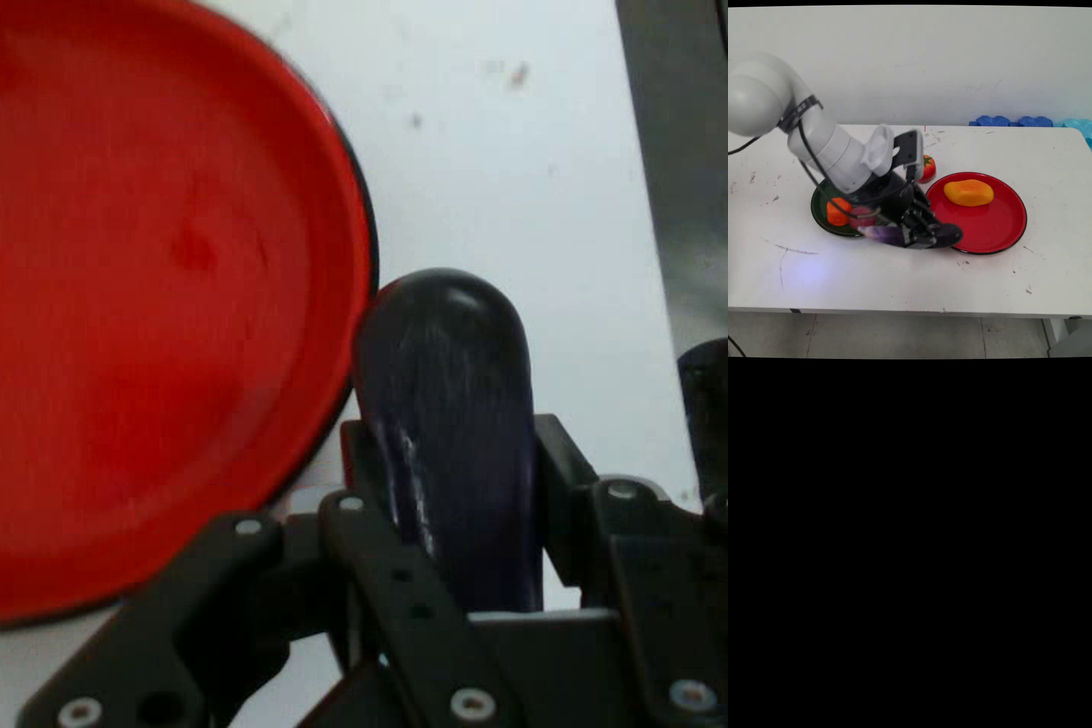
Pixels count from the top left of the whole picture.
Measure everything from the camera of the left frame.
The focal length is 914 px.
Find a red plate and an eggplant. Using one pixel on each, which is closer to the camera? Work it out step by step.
Red plate: at (125, 304), depth ≈ 32.4 cm
Eggplant: at (449, 427), depth ≈ 18.2 cm
Depths: 18.2 < 32.4
Closer to the camera: eggplant
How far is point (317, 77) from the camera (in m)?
0.36
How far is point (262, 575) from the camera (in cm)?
14.0
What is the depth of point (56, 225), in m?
0.34
